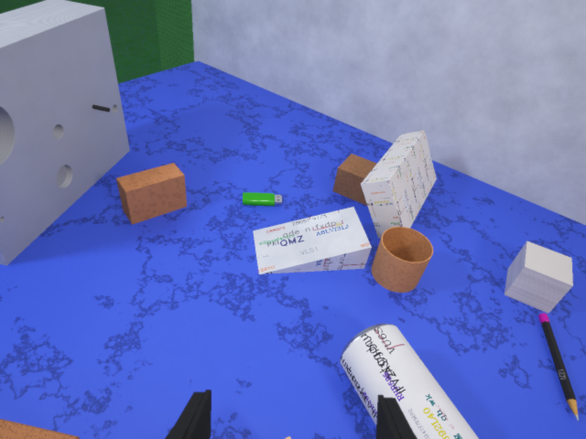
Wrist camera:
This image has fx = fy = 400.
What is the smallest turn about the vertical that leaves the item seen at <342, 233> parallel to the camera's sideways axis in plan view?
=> 10°.
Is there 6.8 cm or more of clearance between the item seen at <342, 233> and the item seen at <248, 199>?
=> Nope.
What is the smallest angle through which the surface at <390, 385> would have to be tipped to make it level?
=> 35°.
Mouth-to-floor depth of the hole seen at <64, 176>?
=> 0.7 cm.
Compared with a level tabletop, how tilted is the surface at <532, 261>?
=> 0°.
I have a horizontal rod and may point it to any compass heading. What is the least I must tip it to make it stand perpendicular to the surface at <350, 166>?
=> 89°.
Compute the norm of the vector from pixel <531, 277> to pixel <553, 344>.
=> 6.2 cm.
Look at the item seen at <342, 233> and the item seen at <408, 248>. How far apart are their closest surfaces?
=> 0.7 cm.
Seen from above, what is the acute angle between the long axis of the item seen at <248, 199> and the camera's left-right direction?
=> 4°.
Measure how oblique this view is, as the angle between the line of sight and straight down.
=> 50°.
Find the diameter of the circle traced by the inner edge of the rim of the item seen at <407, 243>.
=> 4.8 cm.
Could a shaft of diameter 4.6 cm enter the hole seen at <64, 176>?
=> Nope.
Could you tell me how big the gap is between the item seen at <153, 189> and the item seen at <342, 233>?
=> 8.4 cm.
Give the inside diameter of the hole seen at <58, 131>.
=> 1.5 cm.
